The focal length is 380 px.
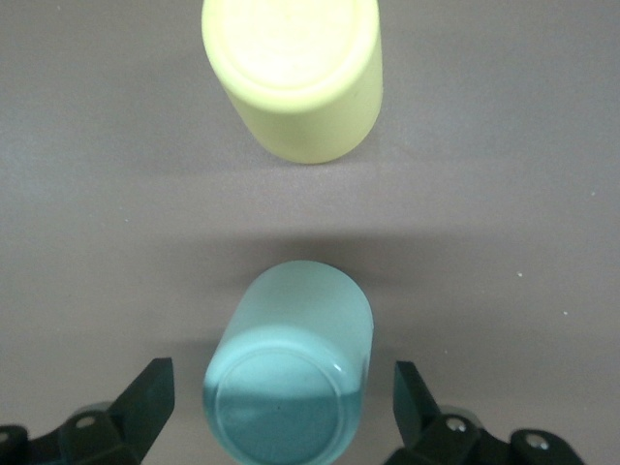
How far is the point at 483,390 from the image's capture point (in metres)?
0.207

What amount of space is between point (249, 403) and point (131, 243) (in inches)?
5.22

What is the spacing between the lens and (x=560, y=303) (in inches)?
7.85

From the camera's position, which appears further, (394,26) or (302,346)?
(394,26)

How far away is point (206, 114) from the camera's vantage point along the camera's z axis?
20.4 cm

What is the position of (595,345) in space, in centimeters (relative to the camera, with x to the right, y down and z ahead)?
(15.3, 6.0, 20.0)

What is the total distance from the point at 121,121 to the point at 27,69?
6.1 centimetres

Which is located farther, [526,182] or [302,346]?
[526,182]

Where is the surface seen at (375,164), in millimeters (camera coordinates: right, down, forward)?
(34, -37, 200)

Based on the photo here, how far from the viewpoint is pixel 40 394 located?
0.228 meters

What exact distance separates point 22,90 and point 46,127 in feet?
0.079

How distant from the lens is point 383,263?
0.672 ft

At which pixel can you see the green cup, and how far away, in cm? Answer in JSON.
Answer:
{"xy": [291, 369], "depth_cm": 12.2}

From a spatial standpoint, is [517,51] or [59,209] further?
[59,209]

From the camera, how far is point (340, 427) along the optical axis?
0.406ft

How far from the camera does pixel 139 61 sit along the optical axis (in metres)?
0.204

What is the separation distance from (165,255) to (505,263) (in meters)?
0.188

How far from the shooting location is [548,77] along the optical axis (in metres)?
0.189

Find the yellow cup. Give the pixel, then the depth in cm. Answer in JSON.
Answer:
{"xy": [296, 77], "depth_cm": 11.7}
